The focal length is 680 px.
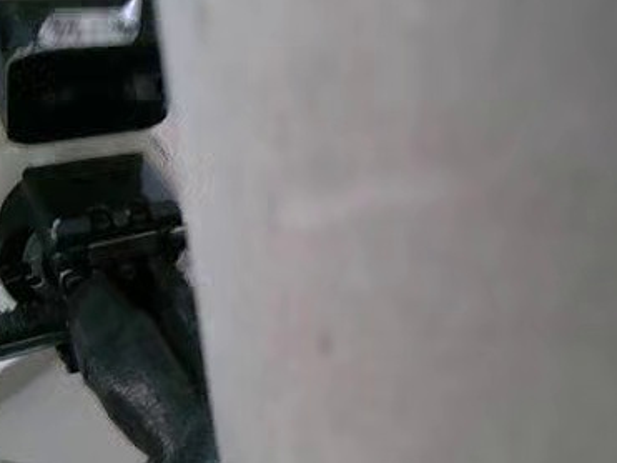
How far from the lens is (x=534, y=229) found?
43 millimetres

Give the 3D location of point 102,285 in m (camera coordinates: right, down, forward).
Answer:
(-0.051, 0.014, 0.171)

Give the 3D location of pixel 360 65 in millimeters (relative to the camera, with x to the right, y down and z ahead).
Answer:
(3, -11, 44)

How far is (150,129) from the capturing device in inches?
7.16

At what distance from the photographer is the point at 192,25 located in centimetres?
5.1

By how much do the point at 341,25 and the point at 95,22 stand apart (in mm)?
115

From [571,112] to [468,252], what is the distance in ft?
0.037

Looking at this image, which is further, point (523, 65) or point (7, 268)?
point (7, 268)

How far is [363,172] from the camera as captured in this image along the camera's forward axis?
0.046m

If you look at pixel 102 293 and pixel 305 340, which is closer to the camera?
pixel 305 340

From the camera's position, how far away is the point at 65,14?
14.3cm

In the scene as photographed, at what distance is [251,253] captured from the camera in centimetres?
5.3

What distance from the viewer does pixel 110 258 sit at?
17.3cm

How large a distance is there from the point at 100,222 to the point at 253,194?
12.9 cm

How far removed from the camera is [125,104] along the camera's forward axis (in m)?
0.167

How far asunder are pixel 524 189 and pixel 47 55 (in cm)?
12.4

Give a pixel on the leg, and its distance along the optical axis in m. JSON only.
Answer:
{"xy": [541, 287], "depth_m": 0.045}
